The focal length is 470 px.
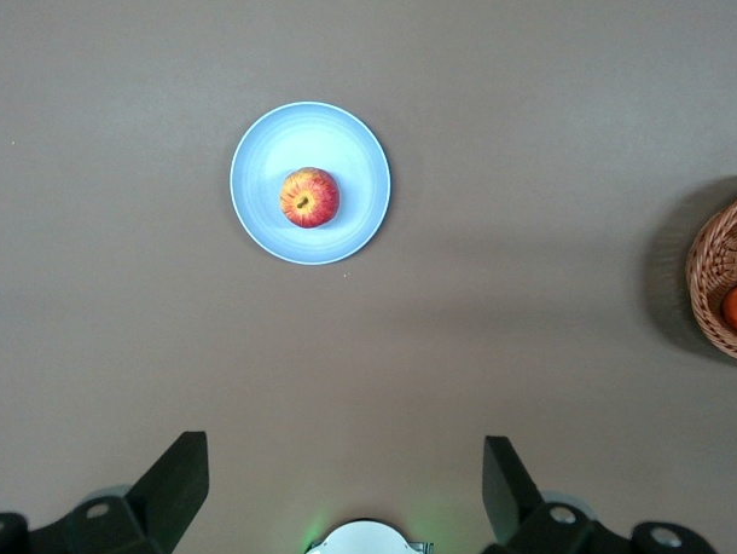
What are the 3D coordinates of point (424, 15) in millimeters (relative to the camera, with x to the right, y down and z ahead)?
(67, -313, 561)

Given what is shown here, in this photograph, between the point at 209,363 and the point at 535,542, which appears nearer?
the point at 535,542

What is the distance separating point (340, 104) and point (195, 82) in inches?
7.12

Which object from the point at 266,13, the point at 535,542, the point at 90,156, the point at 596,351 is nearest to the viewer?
the point at 535,542

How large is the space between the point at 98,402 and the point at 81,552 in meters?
0.693

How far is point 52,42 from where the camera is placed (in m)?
0.577

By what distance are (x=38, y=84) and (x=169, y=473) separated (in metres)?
0.654

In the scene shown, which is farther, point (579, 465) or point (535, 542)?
point (579, 465)

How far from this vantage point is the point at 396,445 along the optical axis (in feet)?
2.259

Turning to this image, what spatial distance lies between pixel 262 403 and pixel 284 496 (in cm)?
15.9

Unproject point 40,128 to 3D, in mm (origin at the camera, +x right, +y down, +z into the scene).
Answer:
(-416, -187, 598)

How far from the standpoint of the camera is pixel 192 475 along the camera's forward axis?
13.8cm

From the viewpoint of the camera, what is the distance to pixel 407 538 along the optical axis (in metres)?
0.724

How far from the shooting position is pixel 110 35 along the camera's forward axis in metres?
0.573

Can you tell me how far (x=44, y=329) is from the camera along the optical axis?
65.7 cm

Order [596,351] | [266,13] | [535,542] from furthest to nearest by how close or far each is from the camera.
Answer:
[596,351]
[266,13]
[535,542]

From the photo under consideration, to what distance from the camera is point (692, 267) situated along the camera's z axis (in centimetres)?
57.8

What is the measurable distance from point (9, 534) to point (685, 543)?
0.450ft

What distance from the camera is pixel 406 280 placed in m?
0.633

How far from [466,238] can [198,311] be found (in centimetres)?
37.8

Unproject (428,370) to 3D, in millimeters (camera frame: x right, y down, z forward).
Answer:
(85, 133, 661)

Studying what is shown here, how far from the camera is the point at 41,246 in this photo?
0.631 meters

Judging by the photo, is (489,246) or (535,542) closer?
(535,542)
